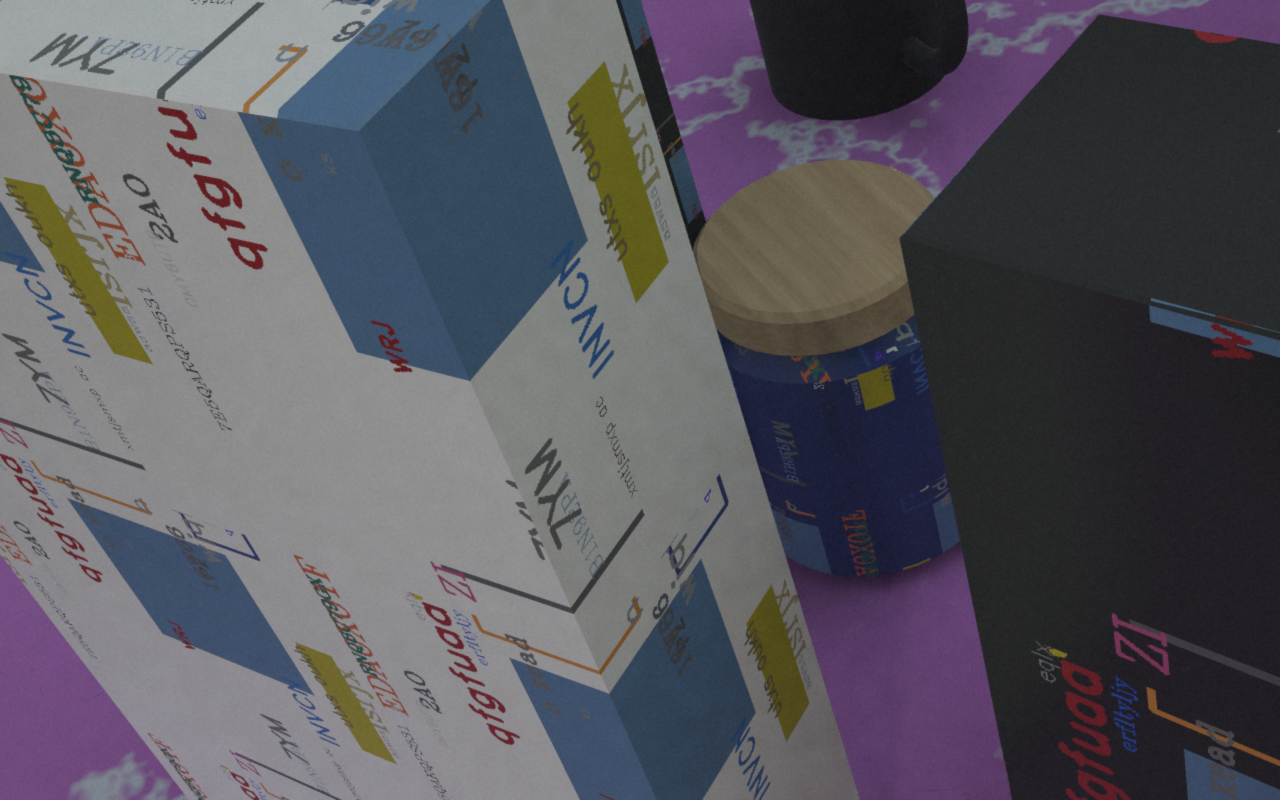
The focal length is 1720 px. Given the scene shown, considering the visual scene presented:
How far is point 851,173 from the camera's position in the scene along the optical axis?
463 mm

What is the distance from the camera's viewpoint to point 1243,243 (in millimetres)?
263

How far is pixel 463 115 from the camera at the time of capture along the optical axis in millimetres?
227

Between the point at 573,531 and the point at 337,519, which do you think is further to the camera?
the point at 337,519

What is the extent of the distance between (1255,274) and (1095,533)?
6.6 cm

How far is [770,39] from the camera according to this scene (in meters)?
0.654

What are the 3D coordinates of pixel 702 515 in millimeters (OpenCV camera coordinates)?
(11, 20, 302)

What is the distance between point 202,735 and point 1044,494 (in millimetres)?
232

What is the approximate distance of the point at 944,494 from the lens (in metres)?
0.473

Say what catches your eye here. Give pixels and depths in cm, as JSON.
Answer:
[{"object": "jar", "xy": [831, 363], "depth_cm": 43.6}]

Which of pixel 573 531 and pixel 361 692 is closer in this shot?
pixel 573 531

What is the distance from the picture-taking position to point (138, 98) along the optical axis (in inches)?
9.19

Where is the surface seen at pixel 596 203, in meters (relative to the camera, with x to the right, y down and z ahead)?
(-0.006, -0.029, 0.256)

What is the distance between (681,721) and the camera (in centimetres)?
31.1

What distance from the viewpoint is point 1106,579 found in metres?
0.314

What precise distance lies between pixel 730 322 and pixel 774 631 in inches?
4.88

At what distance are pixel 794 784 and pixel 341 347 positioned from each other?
0.511ft

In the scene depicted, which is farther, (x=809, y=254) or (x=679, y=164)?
(x=679, y=164)
